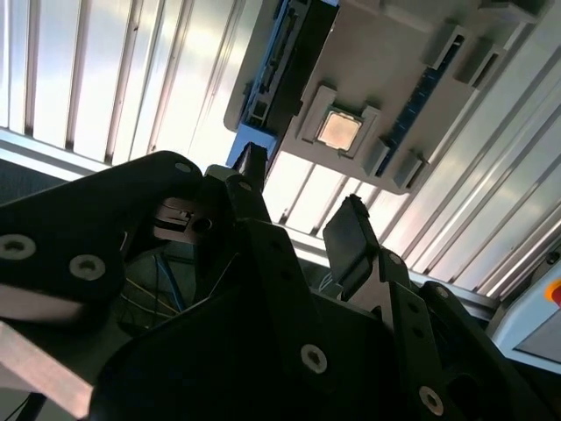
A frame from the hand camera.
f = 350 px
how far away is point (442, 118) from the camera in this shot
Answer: 0.335 m
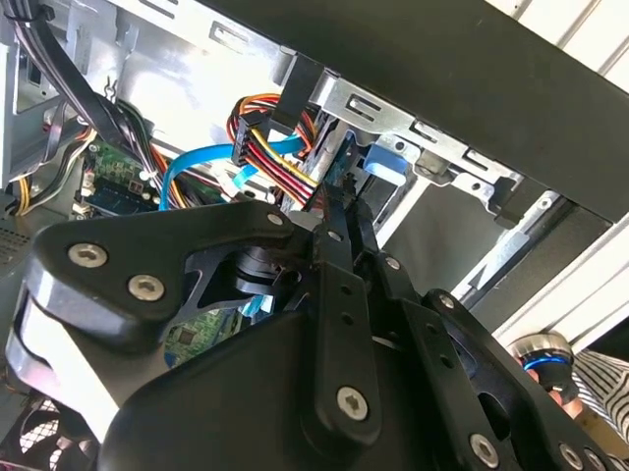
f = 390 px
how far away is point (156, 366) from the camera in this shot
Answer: 0.071 m
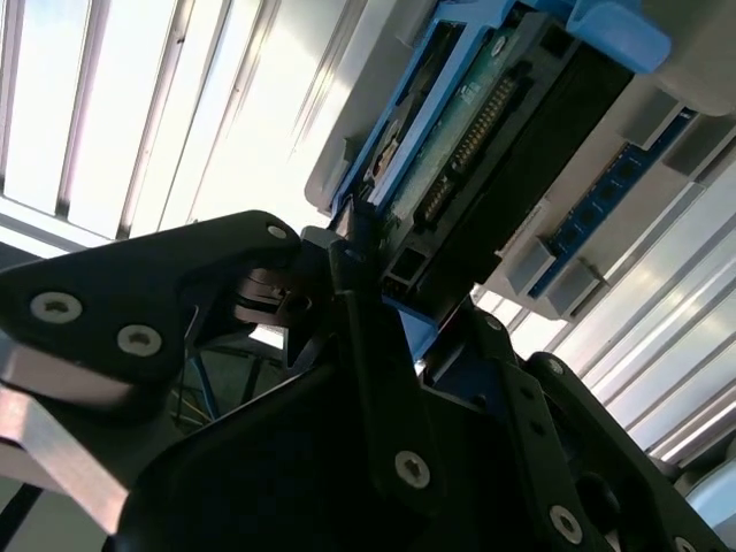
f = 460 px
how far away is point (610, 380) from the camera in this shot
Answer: 0.373 m
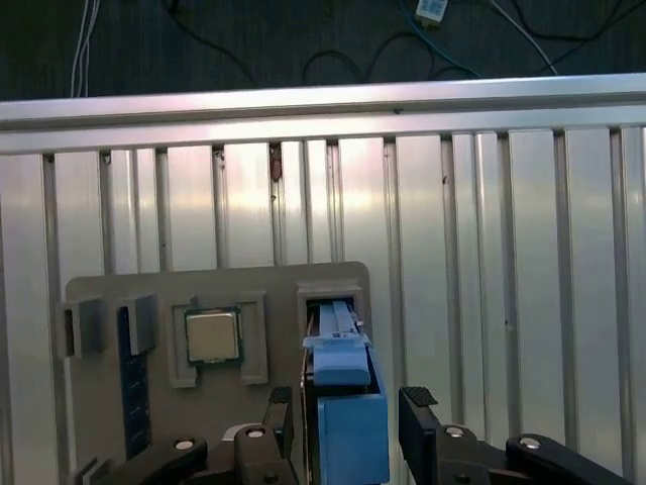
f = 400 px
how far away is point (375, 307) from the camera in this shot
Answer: 0.277 m
